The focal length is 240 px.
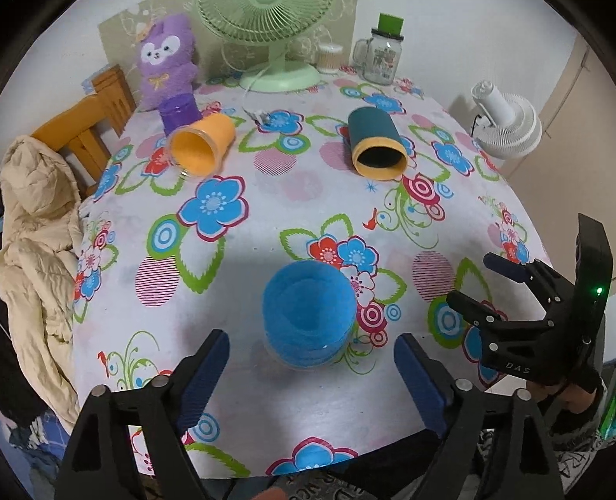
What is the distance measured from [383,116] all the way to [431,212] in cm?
14.1

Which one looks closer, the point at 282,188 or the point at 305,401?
the point at 305,401

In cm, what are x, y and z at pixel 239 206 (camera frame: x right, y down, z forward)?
(-7.5, -4.8, 25.2)

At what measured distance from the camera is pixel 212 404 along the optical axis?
16.0 centimetres

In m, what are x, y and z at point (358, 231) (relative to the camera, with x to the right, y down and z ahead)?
(0.052, -0.020, 0.244)

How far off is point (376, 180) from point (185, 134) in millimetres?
241

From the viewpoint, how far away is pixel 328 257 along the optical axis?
228 millimetres

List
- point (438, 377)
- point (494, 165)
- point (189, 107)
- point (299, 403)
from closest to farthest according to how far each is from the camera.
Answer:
point (438, 377)
point (299, 403)
point (189, 107)
point (494, 165)

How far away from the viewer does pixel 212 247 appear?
228mm

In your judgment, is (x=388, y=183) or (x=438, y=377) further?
(x=388, y=183)

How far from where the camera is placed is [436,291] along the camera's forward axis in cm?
21.7

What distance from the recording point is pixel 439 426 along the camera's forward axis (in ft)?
0.19

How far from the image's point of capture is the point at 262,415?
0.16 meters

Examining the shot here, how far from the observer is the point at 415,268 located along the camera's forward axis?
228 millimetres

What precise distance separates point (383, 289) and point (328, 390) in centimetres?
10.5

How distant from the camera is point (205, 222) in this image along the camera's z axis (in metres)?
0.24

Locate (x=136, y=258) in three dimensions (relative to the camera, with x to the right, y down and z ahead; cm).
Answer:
(-19.3, 0.6, 21.8)

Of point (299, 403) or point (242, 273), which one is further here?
point (242, 273)

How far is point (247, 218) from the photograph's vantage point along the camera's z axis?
9.66 inches

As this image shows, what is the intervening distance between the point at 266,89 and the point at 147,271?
0.39m

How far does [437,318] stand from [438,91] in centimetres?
80.4

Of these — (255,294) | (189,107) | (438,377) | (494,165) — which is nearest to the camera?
(438,377)

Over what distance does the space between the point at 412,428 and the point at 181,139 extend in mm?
395
